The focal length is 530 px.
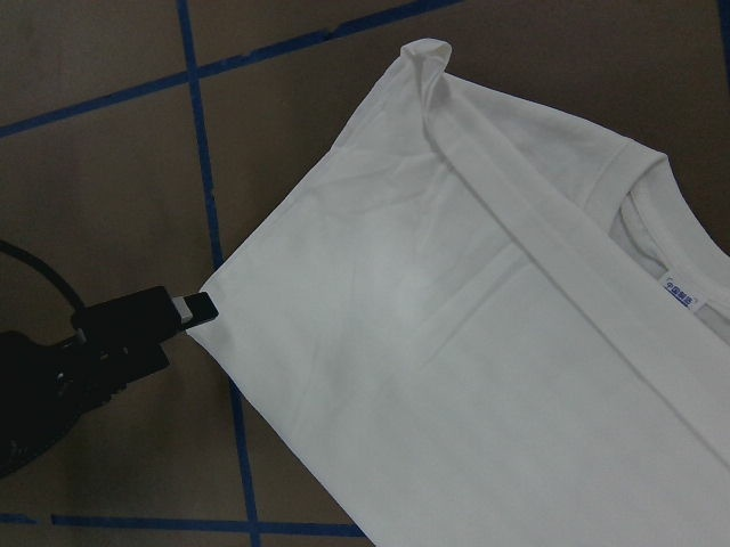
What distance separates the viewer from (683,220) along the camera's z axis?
33.8cm

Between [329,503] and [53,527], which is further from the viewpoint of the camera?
[53,527]

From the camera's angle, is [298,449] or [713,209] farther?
[298,449]

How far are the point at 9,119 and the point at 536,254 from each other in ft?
1.681

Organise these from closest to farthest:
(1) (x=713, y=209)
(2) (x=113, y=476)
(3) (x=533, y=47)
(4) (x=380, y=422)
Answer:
(1) (x=713, y=209) → (3) (x=533, y=47) → (4) (x=380, y=422) → (2) (x=113, y=476)

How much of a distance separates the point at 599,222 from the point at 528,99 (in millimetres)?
99

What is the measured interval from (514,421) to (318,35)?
32.7cm

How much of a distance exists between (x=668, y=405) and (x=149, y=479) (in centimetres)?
43.8

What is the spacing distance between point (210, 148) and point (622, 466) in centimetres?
39.9

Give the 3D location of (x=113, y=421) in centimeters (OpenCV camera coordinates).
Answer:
(-23.9, 14.1, 49.8)

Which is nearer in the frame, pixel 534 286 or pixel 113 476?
pixel 534 286

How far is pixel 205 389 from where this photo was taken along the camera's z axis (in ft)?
1.522

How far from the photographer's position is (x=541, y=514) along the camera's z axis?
38.0 cm

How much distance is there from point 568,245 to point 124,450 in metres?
0.432

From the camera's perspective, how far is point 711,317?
337 millimetres

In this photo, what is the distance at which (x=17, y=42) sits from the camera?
50.9 centimetres

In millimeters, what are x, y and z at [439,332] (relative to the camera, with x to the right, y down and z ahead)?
(55, 45, 394)

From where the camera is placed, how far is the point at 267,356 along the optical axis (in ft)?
1.439

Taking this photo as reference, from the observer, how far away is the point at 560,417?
37.2 centimetres

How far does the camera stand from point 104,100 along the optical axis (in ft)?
1.578

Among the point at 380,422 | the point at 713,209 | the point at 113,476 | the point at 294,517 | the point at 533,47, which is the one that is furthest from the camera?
the point at 113,476

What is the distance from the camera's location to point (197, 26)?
446 millimetres

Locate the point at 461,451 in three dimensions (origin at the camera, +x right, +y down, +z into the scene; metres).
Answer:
(0.071, 0.134, 0.393)
